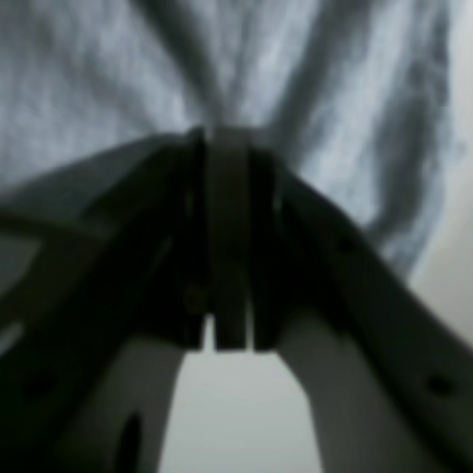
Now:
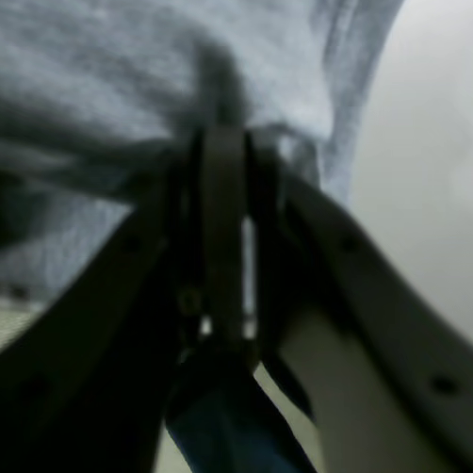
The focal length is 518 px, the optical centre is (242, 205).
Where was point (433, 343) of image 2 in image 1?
on the gripper
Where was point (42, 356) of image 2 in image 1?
on the gripper
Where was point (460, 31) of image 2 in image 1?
out of view
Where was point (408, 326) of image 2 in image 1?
on the gripper
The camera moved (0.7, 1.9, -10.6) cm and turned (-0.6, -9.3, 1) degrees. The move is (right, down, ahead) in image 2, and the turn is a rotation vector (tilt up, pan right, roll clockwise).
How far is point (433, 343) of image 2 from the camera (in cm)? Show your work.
Match in image 1: it moves with the camera, so can't triangulate
Estimated depth ≈ 6.4 cm
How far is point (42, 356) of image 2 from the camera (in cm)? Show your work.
Match in image 1: it moves with the camera, so can't triangulate
Estimated depth ≈ 6.2 cm
